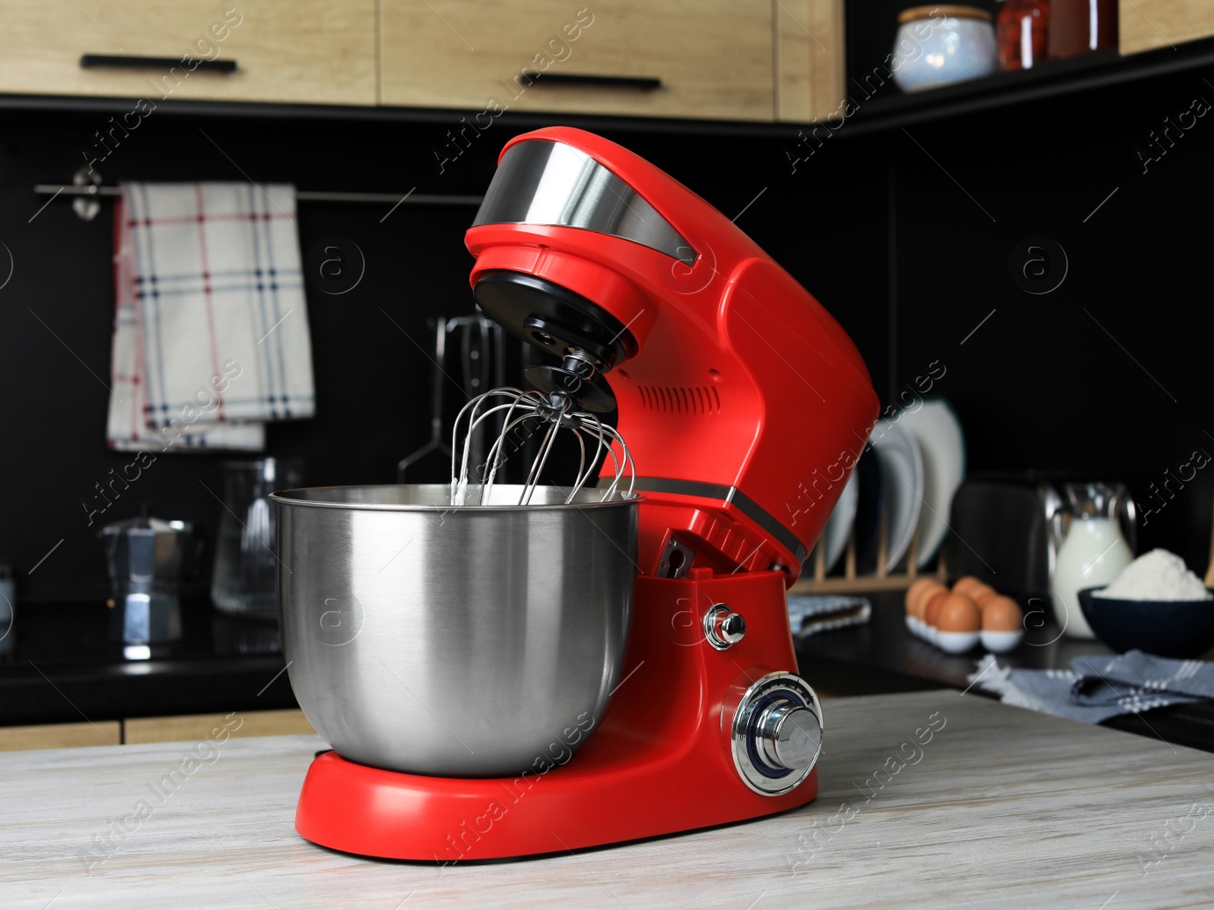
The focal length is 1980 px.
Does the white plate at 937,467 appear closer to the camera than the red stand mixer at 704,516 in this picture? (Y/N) N
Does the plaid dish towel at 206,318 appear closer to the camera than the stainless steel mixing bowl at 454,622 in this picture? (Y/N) N
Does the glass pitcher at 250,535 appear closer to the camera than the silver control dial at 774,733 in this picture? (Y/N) N
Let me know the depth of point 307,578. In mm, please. 1224 mm
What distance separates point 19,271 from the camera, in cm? 243.6 cm
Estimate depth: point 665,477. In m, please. 1.357 m
